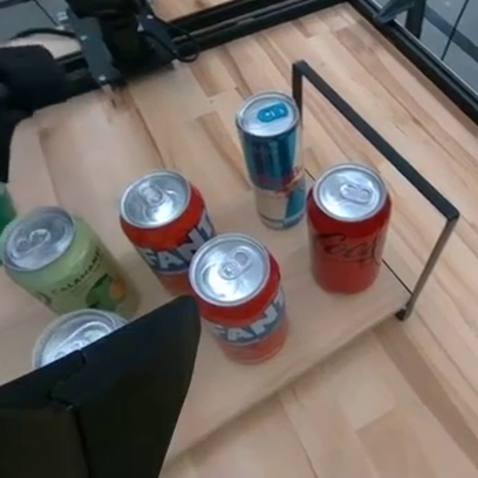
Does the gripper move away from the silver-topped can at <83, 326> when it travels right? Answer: Yes
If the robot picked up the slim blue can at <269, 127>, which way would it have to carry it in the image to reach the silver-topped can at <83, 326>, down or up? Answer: Down
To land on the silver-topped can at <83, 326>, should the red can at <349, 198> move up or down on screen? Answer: Down
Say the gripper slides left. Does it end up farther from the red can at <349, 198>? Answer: Yes
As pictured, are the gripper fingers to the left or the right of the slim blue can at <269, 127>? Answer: Right
